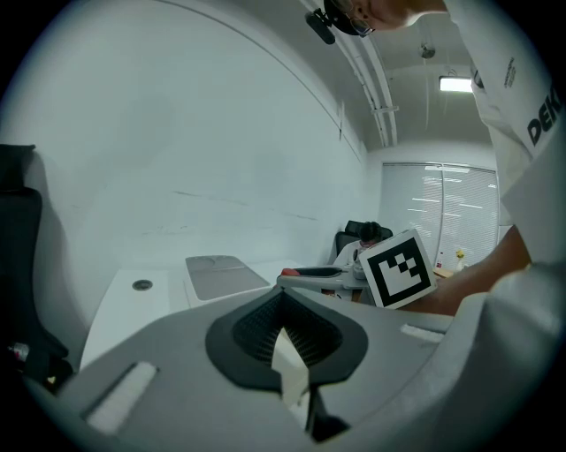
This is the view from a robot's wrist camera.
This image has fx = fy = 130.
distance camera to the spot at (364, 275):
0.13 metres.
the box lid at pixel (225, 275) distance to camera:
0.36 metres.
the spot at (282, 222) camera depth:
0.84 metres.
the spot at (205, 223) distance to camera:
0.52 metres.
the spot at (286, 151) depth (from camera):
0.78 metres.
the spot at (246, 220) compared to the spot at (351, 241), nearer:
The spot at (246, 220).
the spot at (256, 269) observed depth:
0.65 metres.
